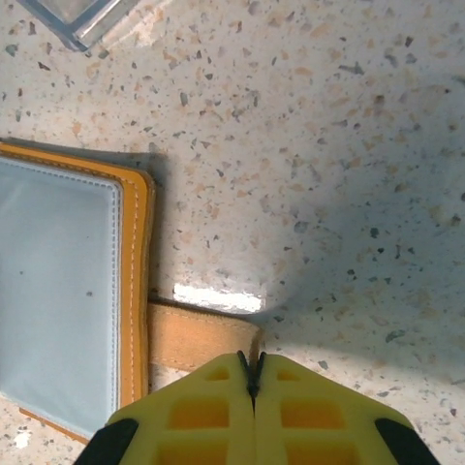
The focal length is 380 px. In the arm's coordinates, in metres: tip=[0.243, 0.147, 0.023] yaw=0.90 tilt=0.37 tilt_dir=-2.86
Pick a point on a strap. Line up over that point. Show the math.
Strap: at (186, 338)
Spot straight below the gripper: (272, 343)
Error right in the picture ≈ -0.026 m
Error up in the picture ≈ -0.001 m
Picture right, in the arm's axes = (cos(yaw), sin(yaw)) = (cos(0.90), sin(0.90)) = (0.622, 0.783)
Picture up, in the arm's axes = (-sin(yaw), cos(yaw)) = (-0.783, 0.622)
Move = error right × picture right + error up × picture up = -0.026 × (0.622, 0.783) + (-0.001) × (-0.783, 0.622) = (-0.015, -0.021) m
Goal = tip + move = (0.243, 0.147) + (-0.015, -0.021) = (0.228, 0.126) m
Length of the move = √((-0.015)² + (-0.021)²) = 0.026 m
Lined up before moving (within 0.02 m)? 0.026 ≥ 0.02, so no
